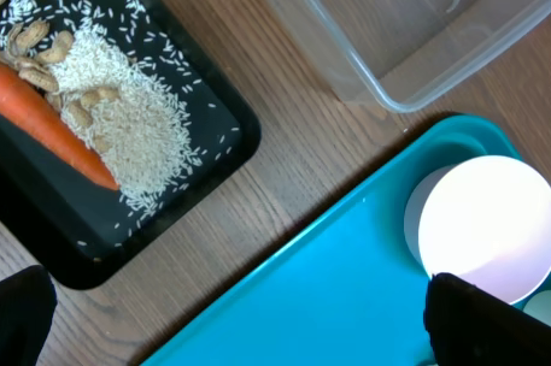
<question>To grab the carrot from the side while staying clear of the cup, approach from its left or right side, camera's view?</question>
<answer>Left</answer>
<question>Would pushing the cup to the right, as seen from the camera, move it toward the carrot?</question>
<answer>No</answer>
